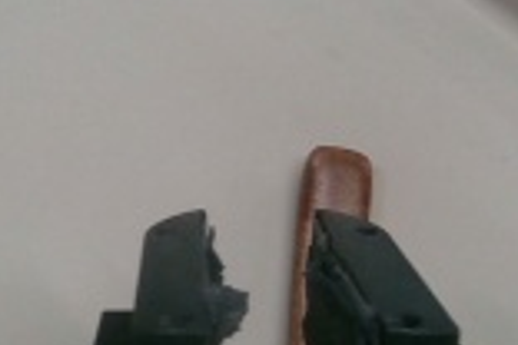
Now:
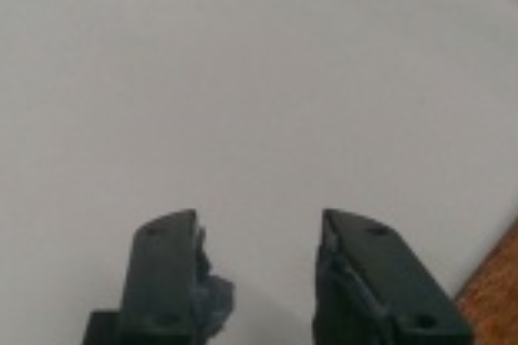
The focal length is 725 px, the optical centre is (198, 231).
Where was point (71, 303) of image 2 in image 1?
out of view
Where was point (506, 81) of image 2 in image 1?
out of view
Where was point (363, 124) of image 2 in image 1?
out of view
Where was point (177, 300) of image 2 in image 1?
on the gripper
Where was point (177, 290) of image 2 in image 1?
on the gripper
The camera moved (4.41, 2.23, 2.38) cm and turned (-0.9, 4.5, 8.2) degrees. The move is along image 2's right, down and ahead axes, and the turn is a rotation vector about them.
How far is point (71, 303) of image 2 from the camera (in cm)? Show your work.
In image 1: out of view, so can't triangulate
Depth by eye ~ 13.1 cm
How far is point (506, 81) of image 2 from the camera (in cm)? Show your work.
In image 1: out of view, so can't triangulate
Depth by eye ~ 14.6 cm
